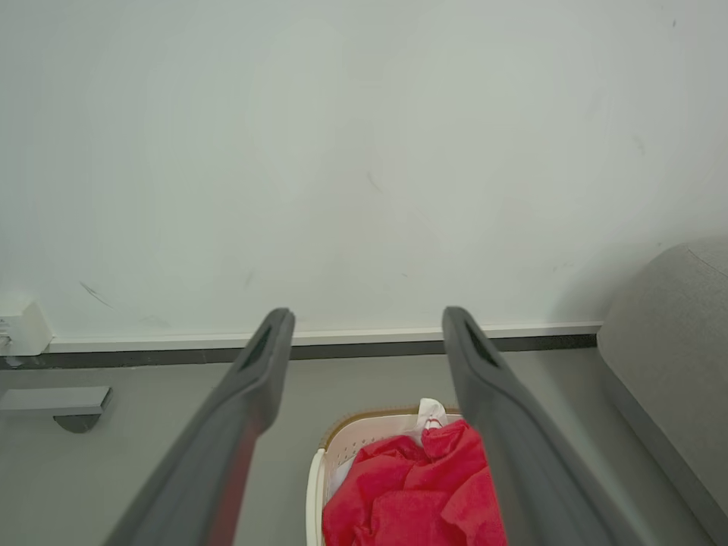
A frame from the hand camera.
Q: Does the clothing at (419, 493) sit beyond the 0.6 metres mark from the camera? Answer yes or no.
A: no
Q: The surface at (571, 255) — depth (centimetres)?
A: It's about 69 centimetres away.
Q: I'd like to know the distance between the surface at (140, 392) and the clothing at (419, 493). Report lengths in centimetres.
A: About 54 centimetres, straight-line.
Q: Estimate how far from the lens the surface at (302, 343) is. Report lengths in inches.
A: 28 inches or so.
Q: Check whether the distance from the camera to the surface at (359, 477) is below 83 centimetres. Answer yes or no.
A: yes
